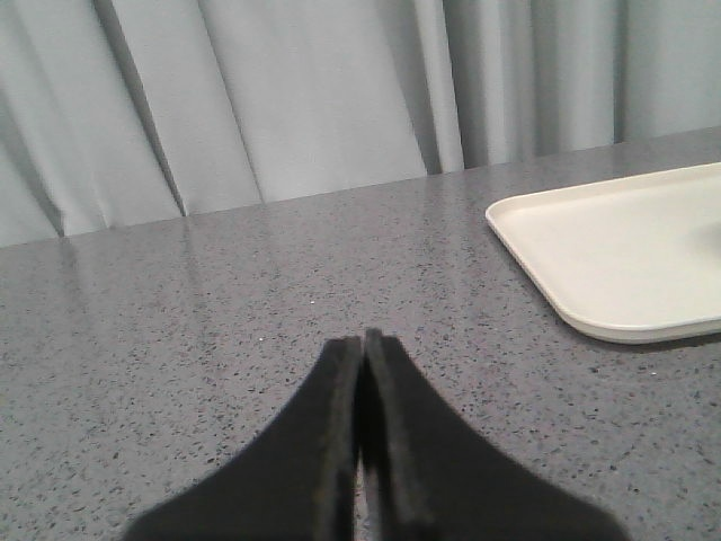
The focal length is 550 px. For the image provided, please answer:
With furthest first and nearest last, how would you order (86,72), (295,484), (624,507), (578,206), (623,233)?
(86,72), (578,206), (623,233), (624,507), (295,484)

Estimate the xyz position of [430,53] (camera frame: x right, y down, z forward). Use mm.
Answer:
(74, -204, 590)

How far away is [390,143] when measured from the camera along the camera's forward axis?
62.0cm

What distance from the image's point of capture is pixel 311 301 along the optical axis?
1.230 feet

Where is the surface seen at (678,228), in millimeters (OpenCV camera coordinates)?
(217, -12, 382)

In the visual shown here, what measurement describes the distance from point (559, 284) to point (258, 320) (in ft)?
0.624

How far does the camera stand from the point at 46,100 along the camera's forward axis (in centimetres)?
58.5

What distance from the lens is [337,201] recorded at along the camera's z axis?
0.588 m

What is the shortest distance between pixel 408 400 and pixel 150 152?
57.8 centimetres

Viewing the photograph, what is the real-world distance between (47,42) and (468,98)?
0.441 m

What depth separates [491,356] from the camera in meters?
0.281

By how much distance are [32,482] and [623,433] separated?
25.3 centimetres

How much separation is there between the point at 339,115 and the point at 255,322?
31.8 centimetres

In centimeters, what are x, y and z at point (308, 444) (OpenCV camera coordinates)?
(-0.7, 2.7, 7.4)

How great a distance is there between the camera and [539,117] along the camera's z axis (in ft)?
2.159

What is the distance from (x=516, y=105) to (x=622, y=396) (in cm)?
45.9

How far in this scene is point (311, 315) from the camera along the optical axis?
1.166 feet

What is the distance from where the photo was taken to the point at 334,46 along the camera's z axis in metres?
0.581

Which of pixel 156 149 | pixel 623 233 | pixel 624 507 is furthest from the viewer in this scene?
pixel 156 149

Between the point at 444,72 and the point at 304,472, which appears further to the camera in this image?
the point at 444,72

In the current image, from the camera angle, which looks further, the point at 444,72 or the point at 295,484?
the point at 444,72

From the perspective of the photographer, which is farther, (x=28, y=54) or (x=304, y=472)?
(x=28, y=54)

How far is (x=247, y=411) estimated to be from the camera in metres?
0.270
